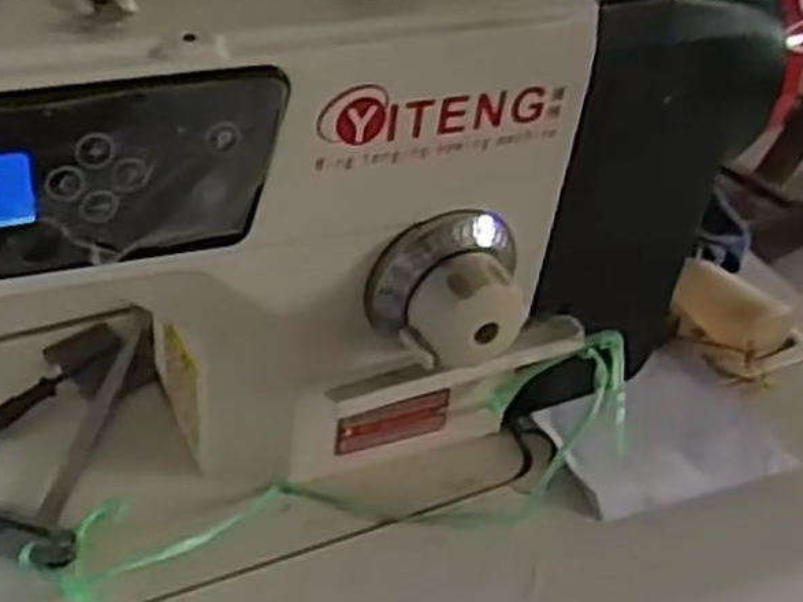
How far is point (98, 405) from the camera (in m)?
0.501
